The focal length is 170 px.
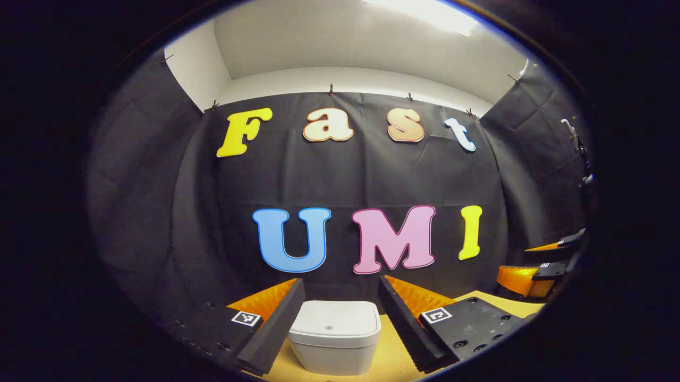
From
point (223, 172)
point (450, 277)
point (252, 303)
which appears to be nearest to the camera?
point (252, 303)

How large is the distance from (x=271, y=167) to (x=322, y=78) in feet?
3.781

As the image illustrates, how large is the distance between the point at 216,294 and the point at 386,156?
1.166m

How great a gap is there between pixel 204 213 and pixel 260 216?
364 mm

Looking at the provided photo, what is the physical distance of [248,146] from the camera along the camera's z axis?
28.10 inches

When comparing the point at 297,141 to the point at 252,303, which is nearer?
the point at 252,303

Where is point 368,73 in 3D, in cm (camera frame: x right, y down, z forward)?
(27.1, -129.4, 117.3)

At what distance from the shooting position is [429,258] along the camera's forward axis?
616 mm

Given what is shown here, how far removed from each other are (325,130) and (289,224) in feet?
1.676

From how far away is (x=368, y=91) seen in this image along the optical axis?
1110 millimetres

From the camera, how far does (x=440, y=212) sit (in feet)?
2.128

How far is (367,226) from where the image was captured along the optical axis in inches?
25.46

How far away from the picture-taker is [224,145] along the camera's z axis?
718 millimetres

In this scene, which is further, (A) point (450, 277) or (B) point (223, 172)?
(B) point (223, 172)

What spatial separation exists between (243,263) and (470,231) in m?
1.090

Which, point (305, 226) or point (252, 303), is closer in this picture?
point (252, 303)

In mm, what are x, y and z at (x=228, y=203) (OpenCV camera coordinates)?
(-522, 44, 670)

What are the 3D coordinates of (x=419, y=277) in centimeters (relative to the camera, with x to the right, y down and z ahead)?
(34.9, 40.7, 60.6)

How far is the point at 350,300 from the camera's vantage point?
0.602 m

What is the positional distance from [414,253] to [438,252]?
0.404 feet

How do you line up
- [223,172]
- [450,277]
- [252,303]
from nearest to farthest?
[252,303]
[450,277]
[223,172]

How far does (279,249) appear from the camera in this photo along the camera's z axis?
2.069 feet

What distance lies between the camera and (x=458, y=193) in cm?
66.2
